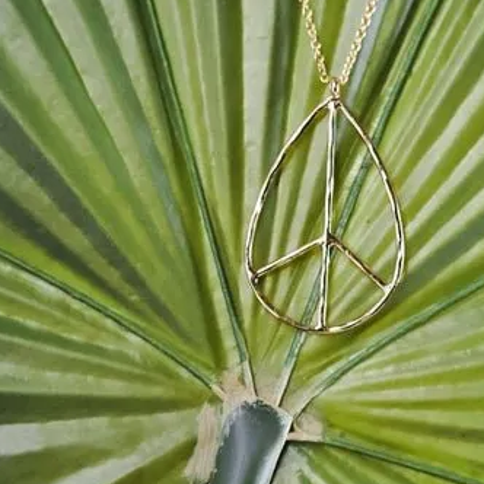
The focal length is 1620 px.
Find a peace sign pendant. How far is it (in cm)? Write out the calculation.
Position in the image: (325, 236)
Edge pixels: (322, 333), (334, 79)
Apparent span = sqrt((334 - 322)^2 + (333 - 79)^2) = 254 px
Physical span: about 5.0 cm
Distance from the camera = focal length * physical span / apparent span = 1620 * 5.0 / 254 = 31.9 cm
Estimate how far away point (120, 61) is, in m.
0.32
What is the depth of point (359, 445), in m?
0.31
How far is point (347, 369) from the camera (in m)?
0.32
